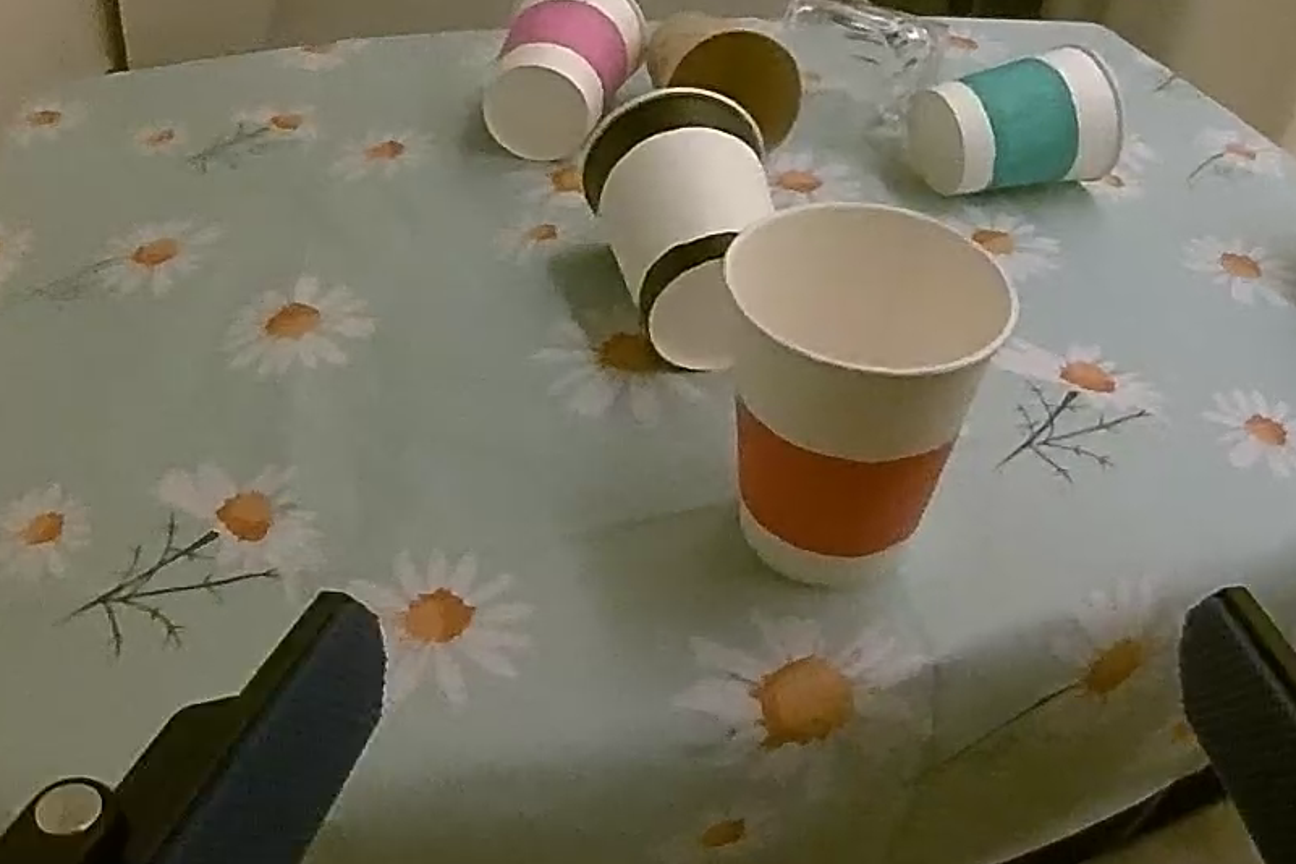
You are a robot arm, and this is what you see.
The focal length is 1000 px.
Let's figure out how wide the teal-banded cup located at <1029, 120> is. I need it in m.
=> 0.060 meters.
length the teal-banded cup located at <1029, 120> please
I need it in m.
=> 0.109 meters.
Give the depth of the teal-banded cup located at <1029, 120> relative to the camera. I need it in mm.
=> 459 millimeters.
